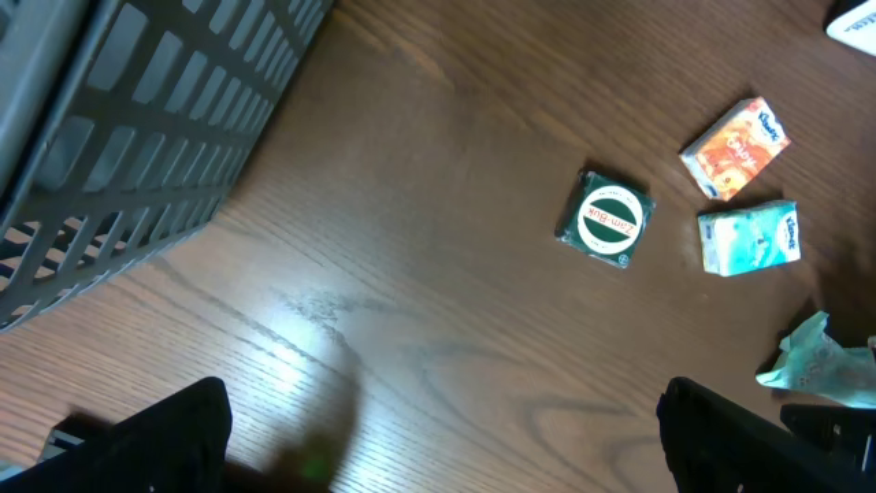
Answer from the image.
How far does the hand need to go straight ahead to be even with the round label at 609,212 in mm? Something like 267 mm.
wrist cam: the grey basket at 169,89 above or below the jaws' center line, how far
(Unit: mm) 52 mm up.
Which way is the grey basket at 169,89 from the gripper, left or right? Left, no doubt.
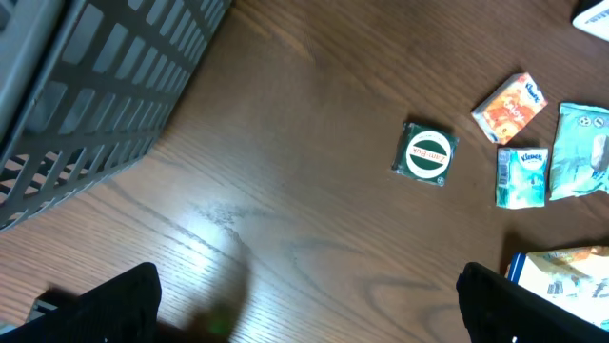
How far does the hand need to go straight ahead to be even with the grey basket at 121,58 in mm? Something like 110 mm.
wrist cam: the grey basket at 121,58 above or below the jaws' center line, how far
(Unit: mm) 54 mm up.
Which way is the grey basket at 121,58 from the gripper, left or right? Left, no doubt.
